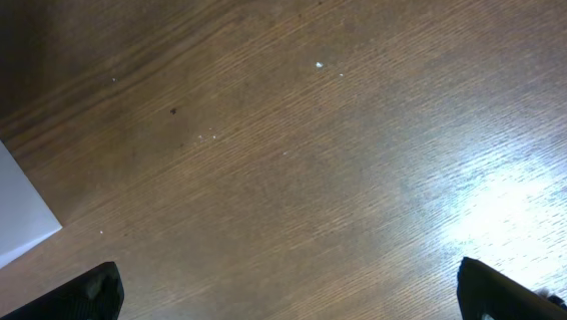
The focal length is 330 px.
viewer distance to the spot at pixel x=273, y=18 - 25.1 cm.
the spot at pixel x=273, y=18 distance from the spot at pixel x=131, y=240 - 21.9 cm.
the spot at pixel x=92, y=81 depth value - 26.2 cm.
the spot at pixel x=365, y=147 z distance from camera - 26.0 cm.
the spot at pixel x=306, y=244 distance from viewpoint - 27.2 cm.
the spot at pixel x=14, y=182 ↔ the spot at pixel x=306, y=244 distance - 24.7 cm.
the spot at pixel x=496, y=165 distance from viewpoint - 25.8 cm.
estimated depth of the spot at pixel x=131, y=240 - 27.8 cm.
